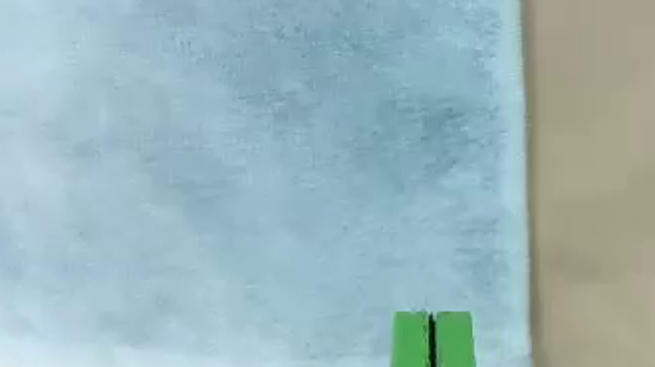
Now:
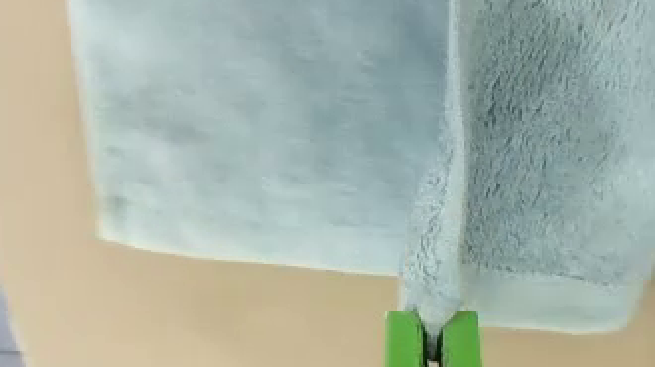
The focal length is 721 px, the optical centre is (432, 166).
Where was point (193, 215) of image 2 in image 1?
out of view
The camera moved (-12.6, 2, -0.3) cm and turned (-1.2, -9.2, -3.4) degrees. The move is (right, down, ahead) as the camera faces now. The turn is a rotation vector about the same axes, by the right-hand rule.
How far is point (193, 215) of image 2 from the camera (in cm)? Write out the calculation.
In image 1: out of view, so can't triangulate
Depth ≈ 28.0 cm
